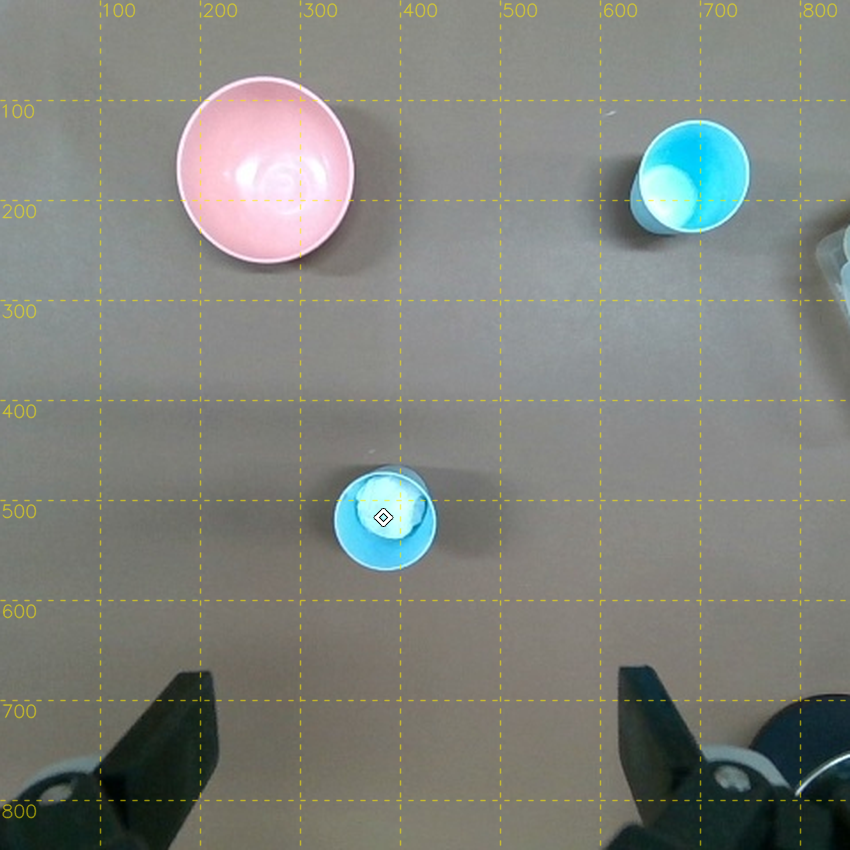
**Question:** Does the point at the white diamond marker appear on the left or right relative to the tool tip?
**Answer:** left

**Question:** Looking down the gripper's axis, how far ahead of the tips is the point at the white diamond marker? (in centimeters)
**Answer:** approximately 39.7 centimeters

